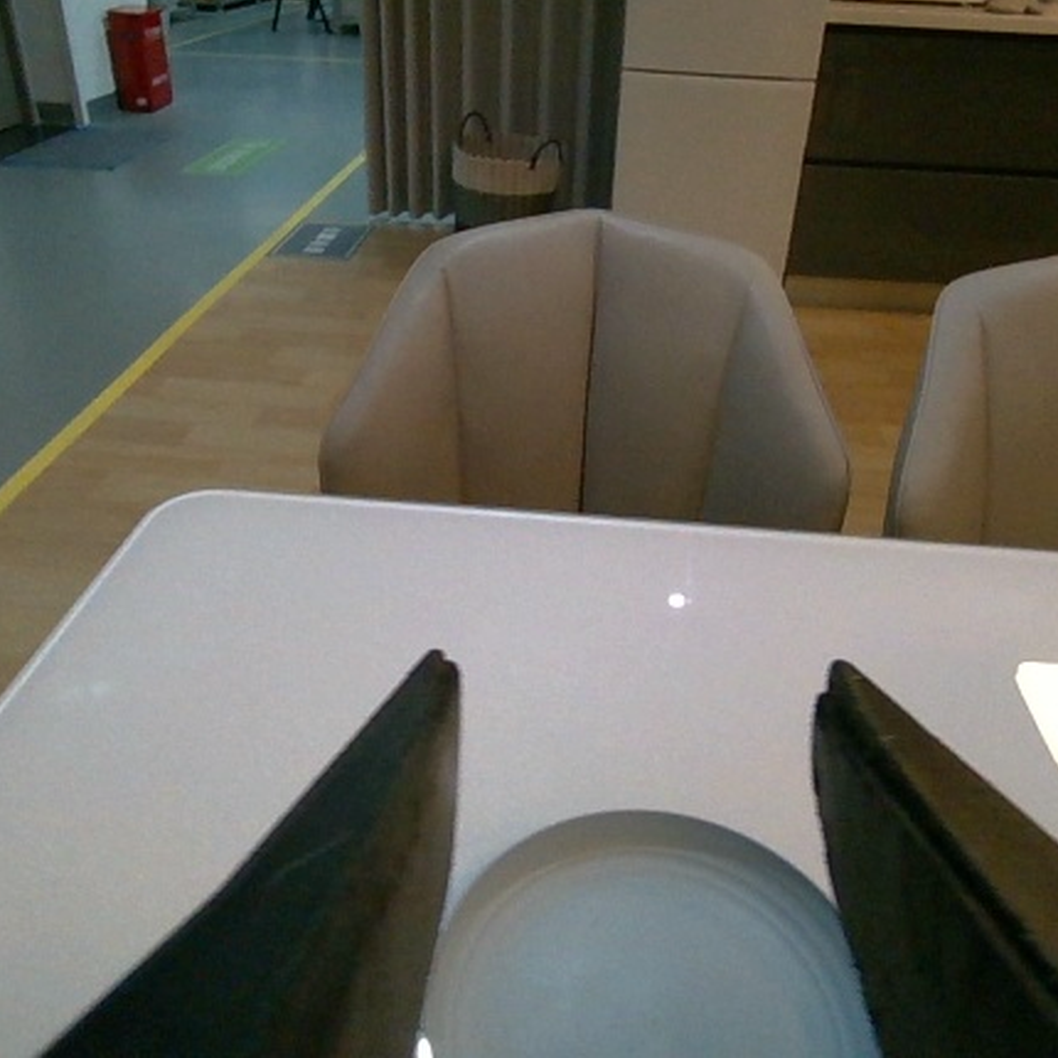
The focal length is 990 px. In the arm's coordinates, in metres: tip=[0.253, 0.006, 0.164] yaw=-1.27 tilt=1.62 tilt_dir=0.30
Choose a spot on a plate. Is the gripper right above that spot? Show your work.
Plate: pixel (645, 948)
Where the gripper would land: below the picture
Error right in the picture: about 0.048 m
Error up in the picture: about 0.220 m
Picture right, in the arm's axes = (cos(yaw), sin(yaw)) = (cos(-1.27), sin(-1.27)) = (0.296, -0.955)
Picture up, in the arm's axes = (-sin(yaw), cos(yaw)) = (0.955, 0.296)
Move = error right * picture right + error up * picture up = 0.048 * (0.296, -0.955) + 0.220 * (0.955, 0.296) = (0.224, 0.019) m
Goal = tip + move = (0.253, 0.006) + (0.224, 0.019) = (0.477, 0.025) m
Length of the move = sqrt(0.224^2 + 0.019^2) = 0.225 m
Lined up (within 0.02 m)? 0.225 >= 0.02, so no
